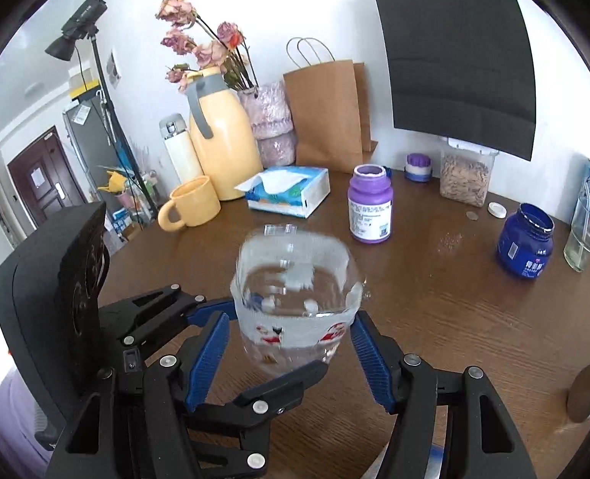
**Could you check if the spot at column 209, row 427 is closer to the camera than 3 centimetres?**
no

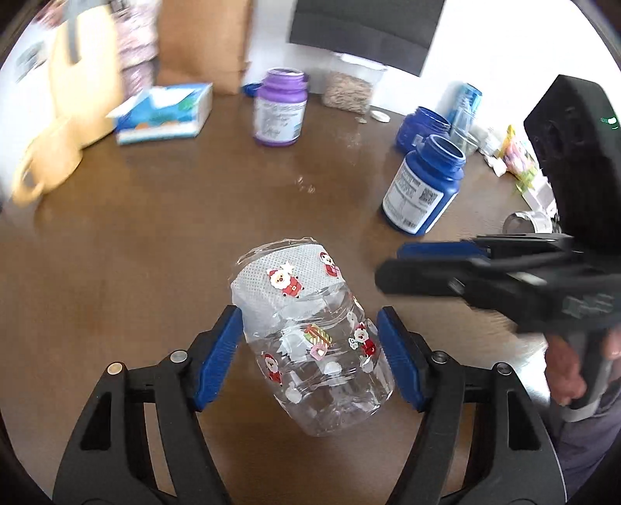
**Could you check if the spot at column 462, row 259 is closer to the camera than 12 centimetres?**
yes

